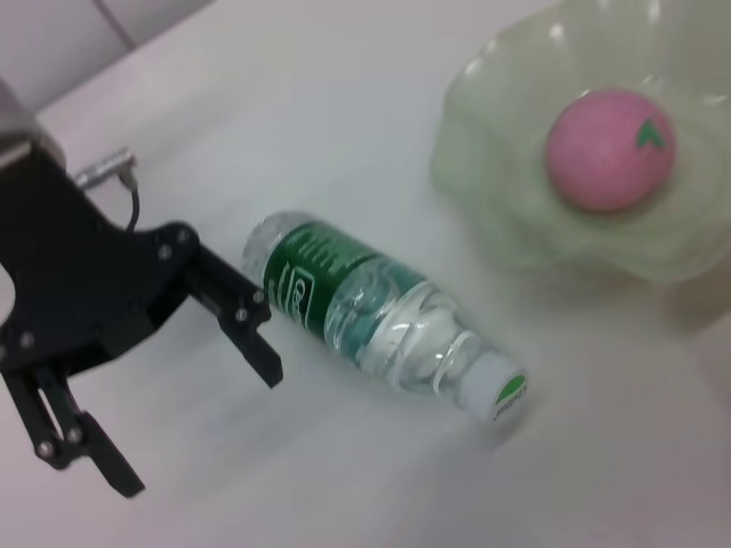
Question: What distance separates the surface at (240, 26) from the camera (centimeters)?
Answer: about 65.4 centimeters

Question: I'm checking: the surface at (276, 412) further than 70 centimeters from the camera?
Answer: nope

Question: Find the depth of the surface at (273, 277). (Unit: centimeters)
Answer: about 37.6 centimeters

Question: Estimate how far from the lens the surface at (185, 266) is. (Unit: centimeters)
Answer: about 27.0 centimeters

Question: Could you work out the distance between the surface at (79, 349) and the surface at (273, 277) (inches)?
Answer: about 5.5 inches

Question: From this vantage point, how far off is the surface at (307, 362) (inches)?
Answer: about 15.8 inches

